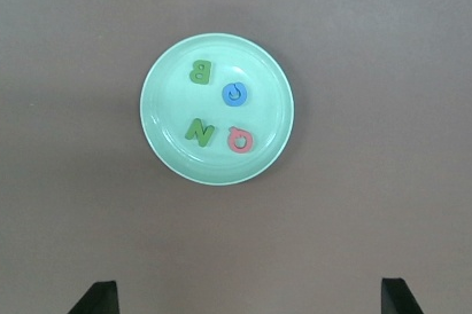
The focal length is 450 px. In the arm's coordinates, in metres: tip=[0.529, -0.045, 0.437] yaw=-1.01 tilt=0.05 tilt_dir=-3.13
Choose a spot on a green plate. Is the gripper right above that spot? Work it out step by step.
Green plate: at (267, 107)
Where the gripper would land: (276, 118)
Offset right in the picture ≈ -0.013 m
Offset up in the picture ≈ 0.014 m
Picture right, in the arm's axes = (cos(yaw), sin(yaw)) = (cos(-1.01), sin(-1.01)) = (0.532, -0.847)
Picture up, in the arm's axes = (-sin(yaw), cos(yaw)) = (0.847, 0.532)
Move = offset right × picture right + offset up × picture up = -0.013 × (0.532, -0.847) + 0.014 × (0.847, 0.532) = (0.005, 0.018) m
New position = tip + move = (0.529, -0.045) + (0.005, 0.018) = (0.534, -0.027) m
Distance to move = √(0.005² + 0.018²) = 0.019 m
Lined up (within 0.02 m)? 0.019 < 0.02, so yes
